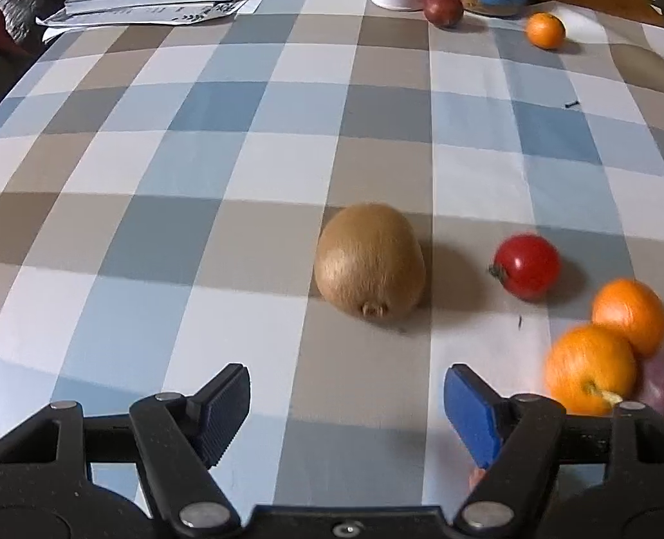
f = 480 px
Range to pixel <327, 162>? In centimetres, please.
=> 30.1
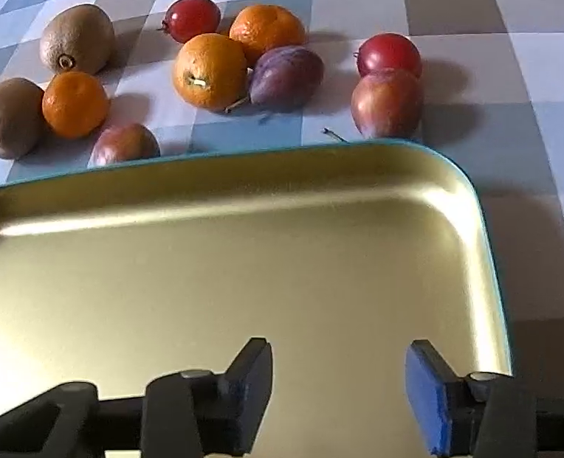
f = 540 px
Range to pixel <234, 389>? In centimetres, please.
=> 10.2
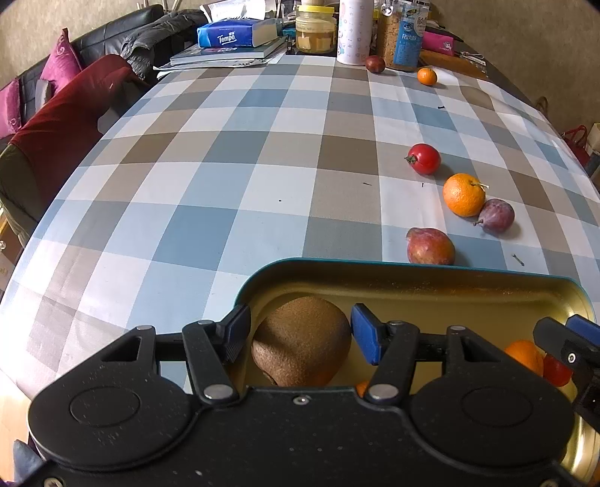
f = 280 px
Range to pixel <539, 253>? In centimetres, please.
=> 21.6
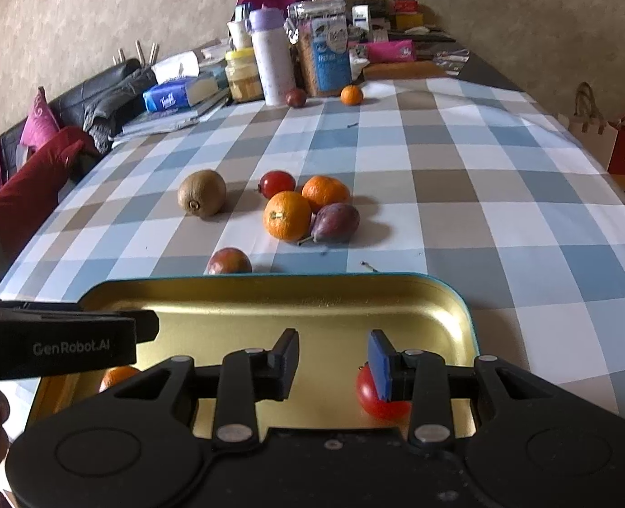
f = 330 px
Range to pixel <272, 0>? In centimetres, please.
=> 81.2
